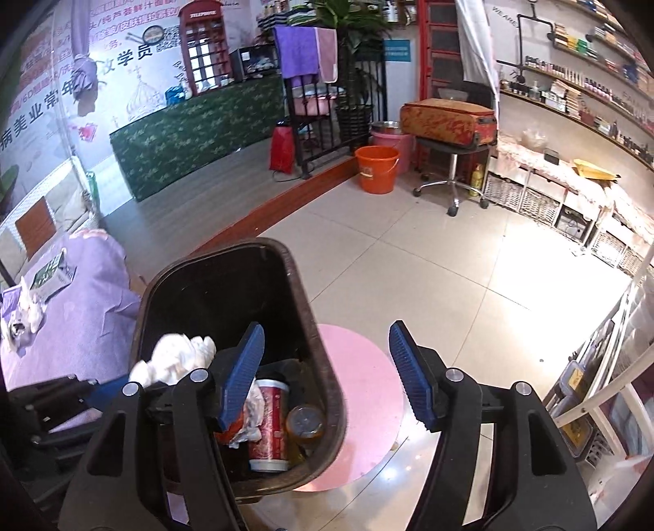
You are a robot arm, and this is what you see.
Tell me the distance from the viewpoint to the orange bucket near (376,169). Answer in centimetres. Format: JSON
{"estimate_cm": 145.1}

Does point (376,288) sit beyond the 240 centimeters mark from the camera? Format: JSON
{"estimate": false}

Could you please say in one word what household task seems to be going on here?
Cleaning

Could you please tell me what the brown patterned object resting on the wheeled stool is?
A suitcase-like box

the depth at the pink mat near (360,404)? Answer in centimetres. Format: JSON
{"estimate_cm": 41.4}

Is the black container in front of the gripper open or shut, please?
Open

closest to cam between the spot near (305,422) and point (274,197)? Format: JSON
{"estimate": "spot near (305,422)"}

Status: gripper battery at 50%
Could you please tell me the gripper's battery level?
50%

